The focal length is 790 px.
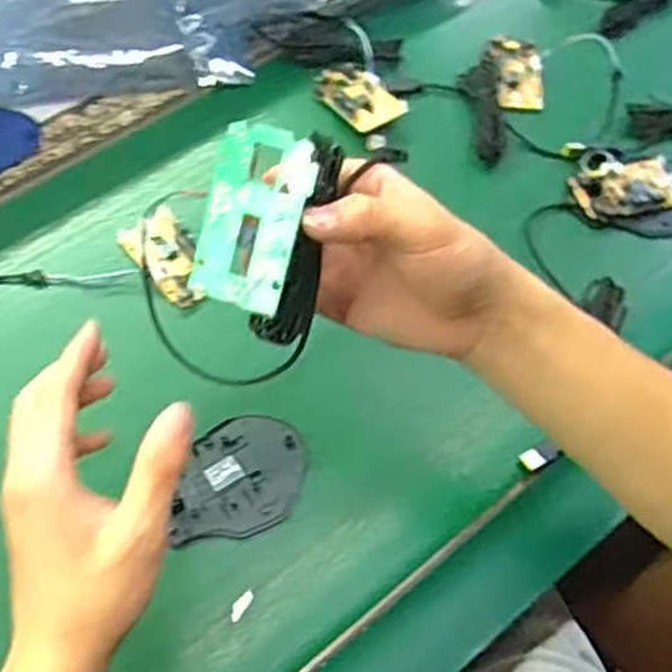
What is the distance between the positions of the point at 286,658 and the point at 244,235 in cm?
25.6

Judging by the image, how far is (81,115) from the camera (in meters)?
0.651

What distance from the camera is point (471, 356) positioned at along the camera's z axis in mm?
408

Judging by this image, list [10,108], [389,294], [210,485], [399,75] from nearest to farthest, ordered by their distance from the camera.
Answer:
[389,294] → [210,485] → [10,108] → [399,75]

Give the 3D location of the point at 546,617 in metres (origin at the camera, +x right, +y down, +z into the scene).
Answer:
(0.171, 0.230, 0.648)

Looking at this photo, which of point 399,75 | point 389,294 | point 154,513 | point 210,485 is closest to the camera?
point 154,513

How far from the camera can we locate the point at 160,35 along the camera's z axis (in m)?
0.665

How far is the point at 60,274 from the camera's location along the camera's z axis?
568 mm

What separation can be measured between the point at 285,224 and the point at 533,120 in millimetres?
433

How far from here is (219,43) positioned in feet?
2.208

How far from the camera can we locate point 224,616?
1.505 ft

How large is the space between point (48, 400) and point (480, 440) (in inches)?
11.42

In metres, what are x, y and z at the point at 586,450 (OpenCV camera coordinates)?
(0.130, 0.060, 0.421)

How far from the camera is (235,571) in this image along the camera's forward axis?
47.1 cm

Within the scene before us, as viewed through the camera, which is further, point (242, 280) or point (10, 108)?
point (10, 108)

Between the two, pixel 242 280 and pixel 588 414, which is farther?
pixel 588 414

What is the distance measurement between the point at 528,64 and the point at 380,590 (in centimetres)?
48.8

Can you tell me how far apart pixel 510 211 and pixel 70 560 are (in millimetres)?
439

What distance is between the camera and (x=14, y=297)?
0.558m

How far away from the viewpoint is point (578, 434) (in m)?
0.418

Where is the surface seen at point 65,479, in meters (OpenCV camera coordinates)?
(-0.119, 0.063, 0.336)

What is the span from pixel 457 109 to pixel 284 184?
371 millimetres

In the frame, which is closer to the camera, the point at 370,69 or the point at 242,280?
the point at 242,280
